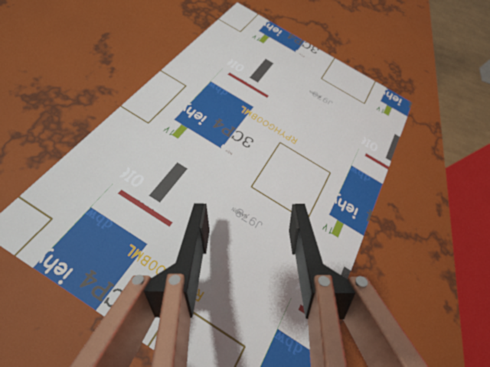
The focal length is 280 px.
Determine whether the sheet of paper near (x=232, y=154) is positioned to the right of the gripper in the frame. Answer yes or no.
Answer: no
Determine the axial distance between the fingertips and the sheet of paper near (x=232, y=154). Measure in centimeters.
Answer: 7
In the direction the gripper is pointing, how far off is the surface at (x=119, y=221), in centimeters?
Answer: 1
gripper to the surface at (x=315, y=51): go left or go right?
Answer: right
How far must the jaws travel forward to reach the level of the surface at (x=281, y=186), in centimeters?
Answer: 5
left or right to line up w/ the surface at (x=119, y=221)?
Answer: left
